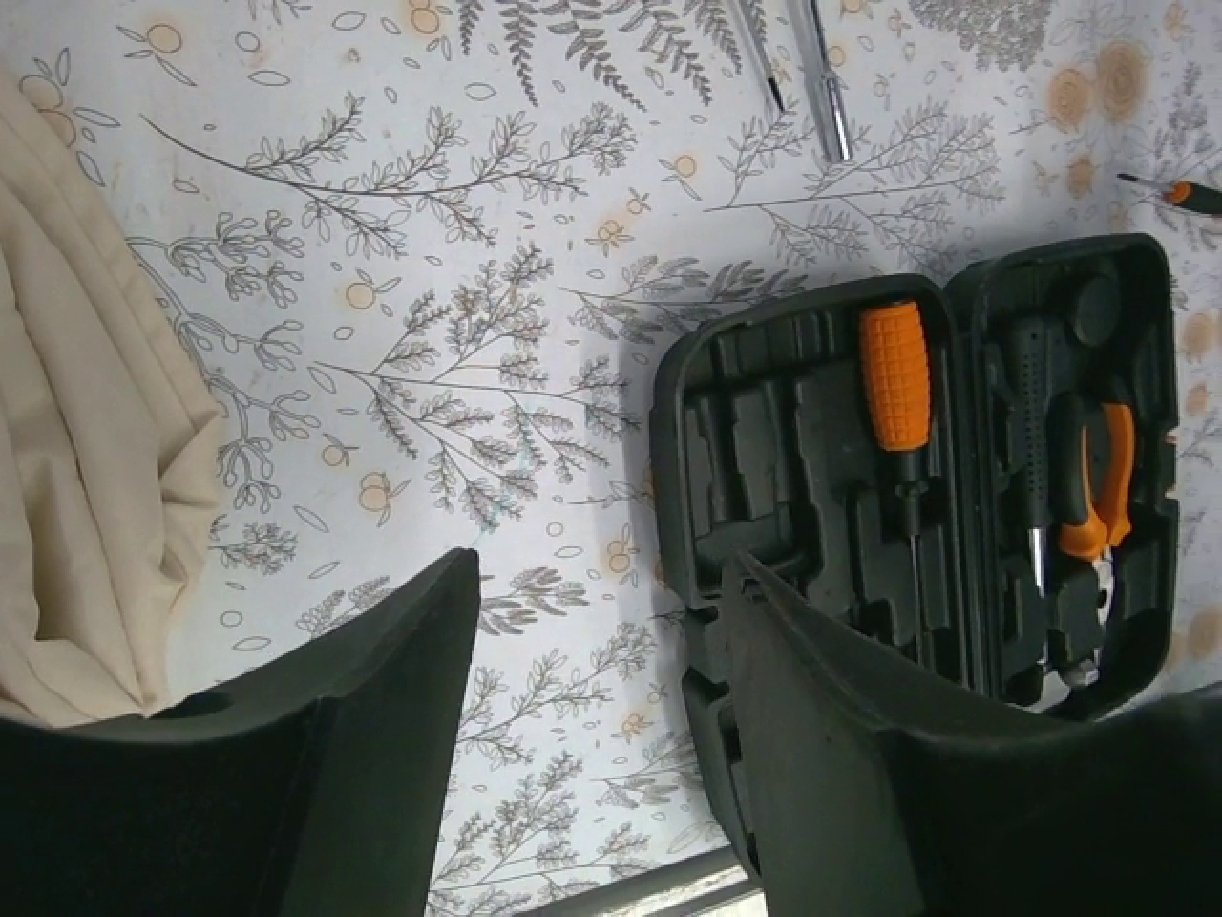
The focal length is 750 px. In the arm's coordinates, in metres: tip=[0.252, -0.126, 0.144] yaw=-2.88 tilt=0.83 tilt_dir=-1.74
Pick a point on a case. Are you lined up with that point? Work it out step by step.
Case: at (774, 472)
Spot straight below the gripper: (448, 473)
Error right in the image ≈ 0.124 m
Error up in the image ≈ -0.004 m
Image right, in the arm's axes = (cos(yaw), sin(yaw)) = (cos(-2.88), sin(-2.88)) = (-0.966, -0.259)
Image up, in the arm's axes = (-sin(yaw), cos(yaw)) = (0.259, -0.966)
Move = error right × image right + error up × image up = 0.124 × (-0.966, -0.259) + (-0.004) × (0.259, -0.966) = (-0.121, -0.028) m
Target = tip + move = (0.252, -0.126) + (-0.121, -0.028) = (0.131, -0.154) m
Length of the move = √((-0.121)² + (-0.028)²) = 0.124 m
Lined up (within 0.02 m)? 0.124 ≥ 0.02, so no
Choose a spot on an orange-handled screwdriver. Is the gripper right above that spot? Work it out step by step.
Orange-handled screwdriver: at (892, 335)
Spot straight below the gripper: (448, 473)
Error right in the image ≈ 0.174 m
Error up in the image ≈ 0.052 m
Image right, in the arm's axes = (cos(yaw), sin(yaw)) = (cos(-2.88), sin(-2.88)) = (-0.966, -0.259)
Image up, in the arm's axes = (-sin(yaw), cos(yaw)) = (0.259, -0.966)
Move = error right × image right + error up × image up = 0.174 × (-0.966, -0.259) + 0.052 × (0.259, -0.966) = (-0.155, -0.095) m
Target = tip + move = (0.252, -0.126) + (-0.155, -0.095) = (0.097, -0.221) m
Length of the move = √((-0.155)² + (-0.095)²) = 0.182 m
Lined up (within 0.02 m)? 0.182 ≥ 0.02, so no
